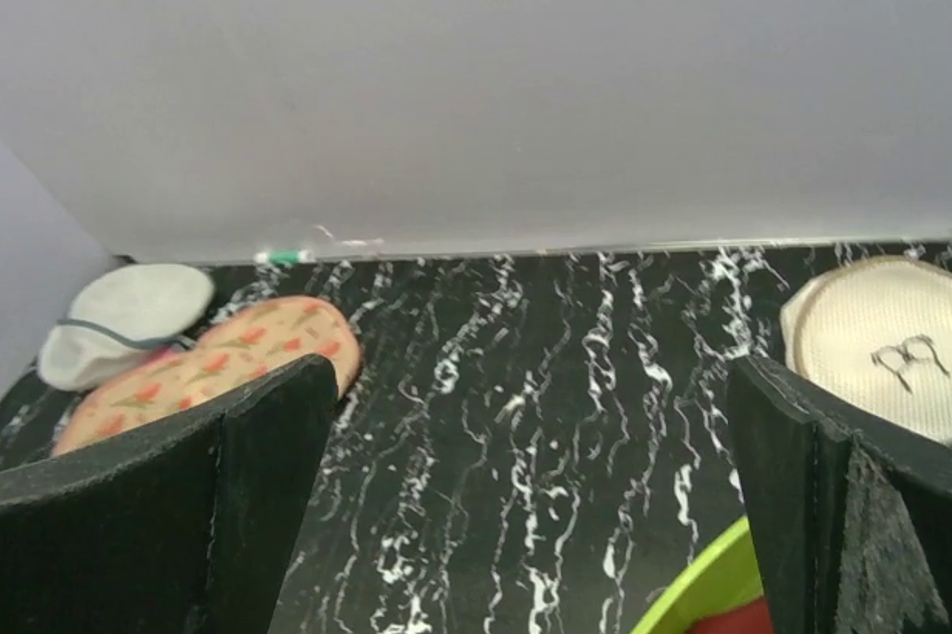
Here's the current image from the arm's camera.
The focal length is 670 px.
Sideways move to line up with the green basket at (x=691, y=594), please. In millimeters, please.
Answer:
91 mm to the right
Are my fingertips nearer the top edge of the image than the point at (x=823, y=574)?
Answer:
yes
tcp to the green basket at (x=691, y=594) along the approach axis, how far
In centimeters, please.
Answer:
4.2 cm
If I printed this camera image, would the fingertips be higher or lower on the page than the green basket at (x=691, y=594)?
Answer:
higher
